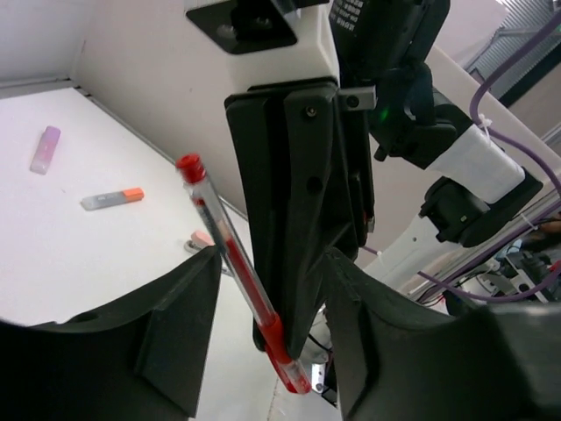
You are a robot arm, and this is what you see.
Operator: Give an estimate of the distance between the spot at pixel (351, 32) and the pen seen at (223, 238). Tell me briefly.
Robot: My estimate is 15.8 cm.
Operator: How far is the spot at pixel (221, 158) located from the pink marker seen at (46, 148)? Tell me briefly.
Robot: The distance is about 38.7 cm.
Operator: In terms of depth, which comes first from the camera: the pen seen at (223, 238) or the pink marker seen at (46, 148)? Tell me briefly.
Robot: That's the pen.
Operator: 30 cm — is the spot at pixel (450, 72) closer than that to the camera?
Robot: Nope
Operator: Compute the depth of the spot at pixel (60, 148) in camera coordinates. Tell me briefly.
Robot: 63.4 cm or so.
